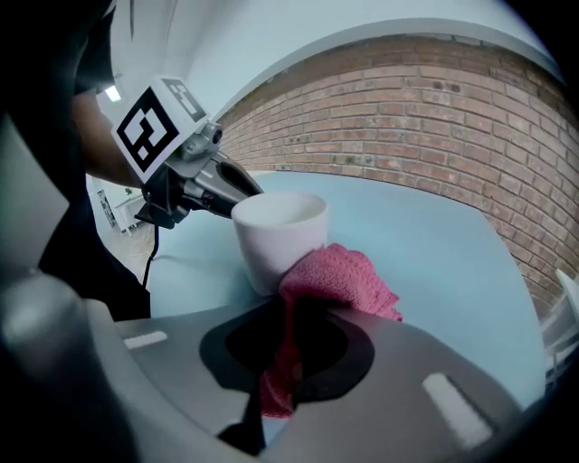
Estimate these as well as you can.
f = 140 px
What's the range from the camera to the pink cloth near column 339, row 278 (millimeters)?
Approximately 94 mm.
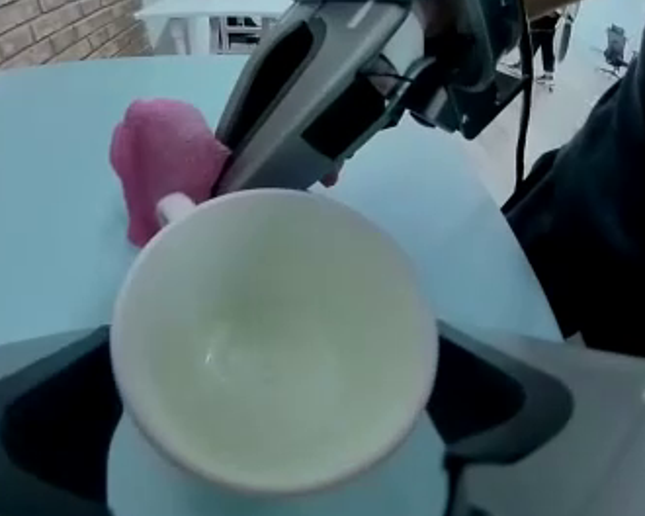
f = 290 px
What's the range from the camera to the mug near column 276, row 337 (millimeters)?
Approximately 98 mm.
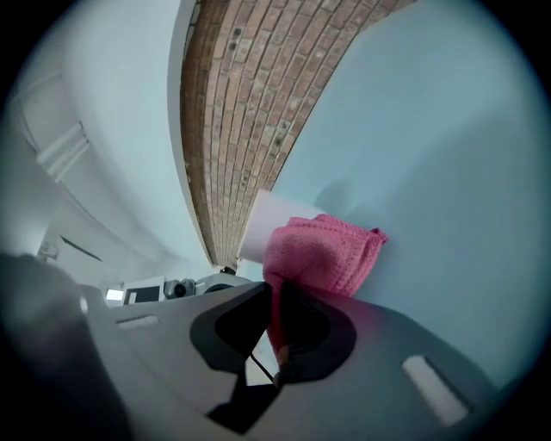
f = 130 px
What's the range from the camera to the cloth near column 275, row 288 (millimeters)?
Approximately 100 mm.
